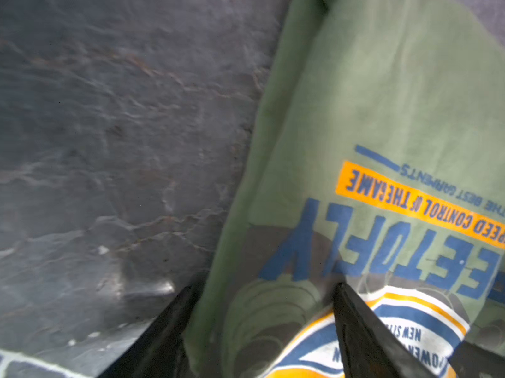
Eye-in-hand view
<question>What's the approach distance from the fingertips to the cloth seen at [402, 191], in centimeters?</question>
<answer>1.8 centimeters</answer>
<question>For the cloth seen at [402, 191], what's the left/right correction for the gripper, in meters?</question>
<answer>0.060 meters right</answer>
